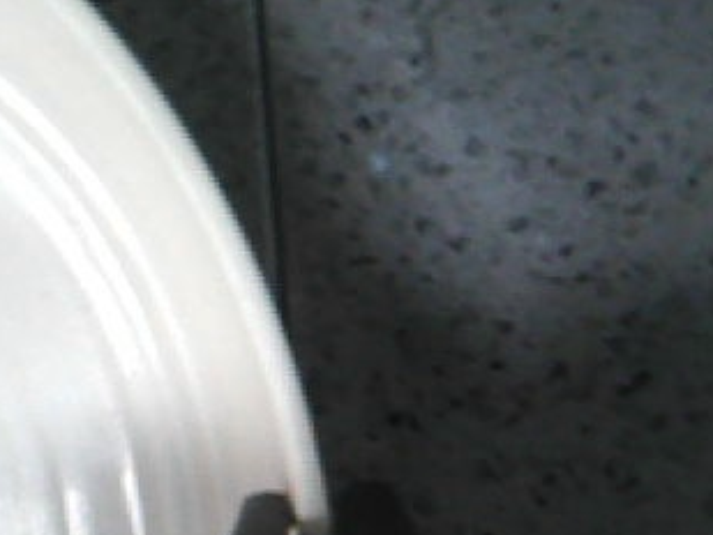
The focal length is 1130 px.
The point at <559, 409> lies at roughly 0.140 m from the camera.
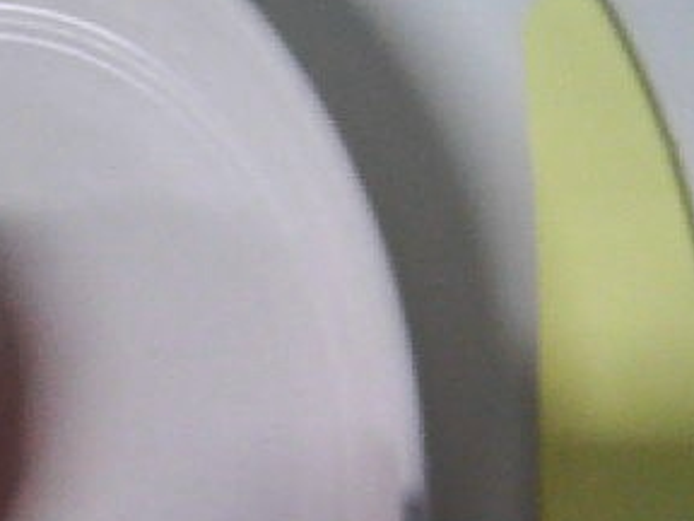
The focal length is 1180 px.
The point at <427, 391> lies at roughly 0.161 m from the camera.
